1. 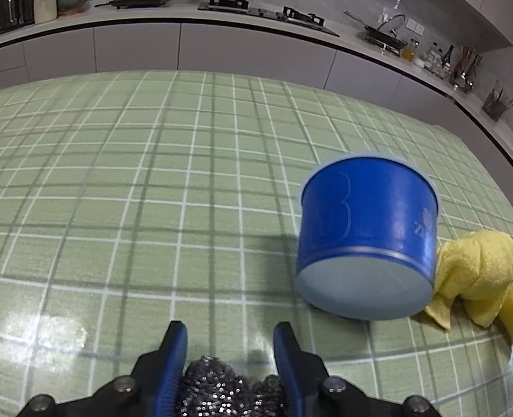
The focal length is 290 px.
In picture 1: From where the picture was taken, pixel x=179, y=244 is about 0.160 m away.
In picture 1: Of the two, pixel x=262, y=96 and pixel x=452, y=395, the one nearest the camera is pixel x=452, y=395.
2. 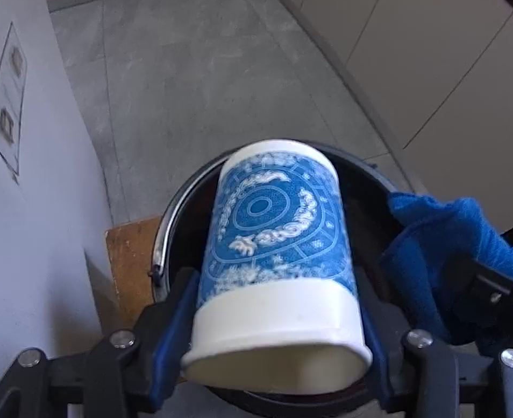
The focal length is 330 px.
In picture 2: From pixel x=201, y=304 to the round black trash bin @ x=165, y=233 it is 0.166 m.
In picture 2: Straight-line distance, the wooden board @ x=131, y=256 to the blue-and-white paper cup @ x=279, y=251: 0.441 m.
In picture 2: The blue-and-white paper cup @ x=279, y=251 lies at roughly 0.088 m from the camera.
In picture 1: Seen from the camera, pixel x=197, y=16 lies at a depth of 1.122 m.
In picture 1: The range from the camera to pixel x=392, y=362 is 0.136 m.
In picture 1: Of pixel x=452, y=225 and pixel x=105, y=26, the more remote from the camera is pixel x=105, y=26.
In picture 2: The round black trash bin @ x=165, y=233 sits 0.248 m from the camera.
